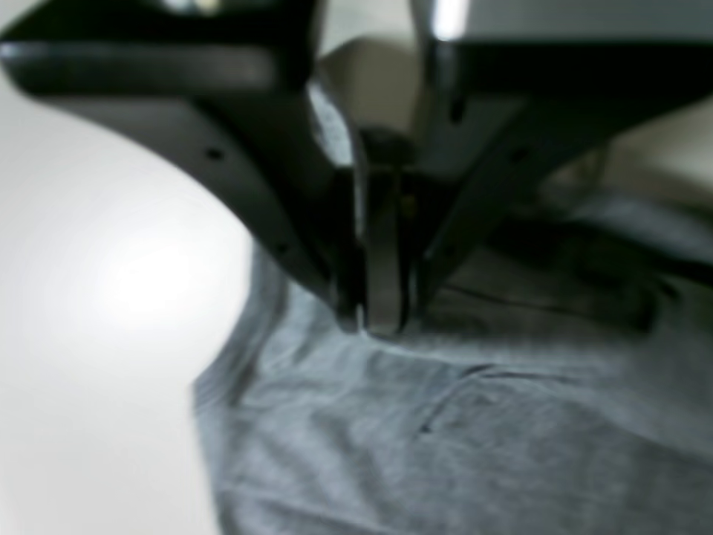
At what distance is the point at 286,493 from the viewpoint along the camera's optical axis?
240mm

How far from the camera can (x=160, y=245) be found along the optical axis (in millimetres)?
233

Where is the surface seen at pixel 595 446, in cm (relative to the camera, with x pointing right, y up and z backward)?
(12.5, -9.4, -21.0)

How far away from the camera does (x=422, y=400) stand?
0.21 meters

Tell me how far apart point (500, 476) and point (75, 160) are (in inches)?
11.38

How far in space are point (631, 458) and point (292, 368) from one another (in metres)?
0.18

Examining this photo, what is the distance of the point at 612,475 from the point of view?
0.695ft

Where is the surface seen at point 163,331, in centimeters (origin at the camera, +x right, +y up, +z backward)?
(-11.7, -3.9, -24.8)

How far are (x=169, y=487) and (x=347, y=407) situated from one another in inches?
6.08

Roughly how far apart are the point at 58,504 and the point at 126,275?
19.2 cm

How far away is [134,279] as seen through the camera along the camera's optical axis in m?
0.24

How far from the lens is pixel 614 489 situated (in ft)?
0.70

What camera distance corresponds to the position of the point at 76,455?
0.924 feet

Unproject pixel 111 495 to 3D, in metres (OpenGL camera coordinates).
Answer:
(-0.171, -0.159, -0.287)

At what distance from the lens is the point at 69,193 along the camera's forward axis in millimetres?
233

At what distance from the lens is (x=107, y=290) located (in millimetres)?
246

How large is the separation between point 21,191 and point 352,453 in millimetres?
240

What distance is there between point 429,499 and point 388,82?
22.1 centimetres
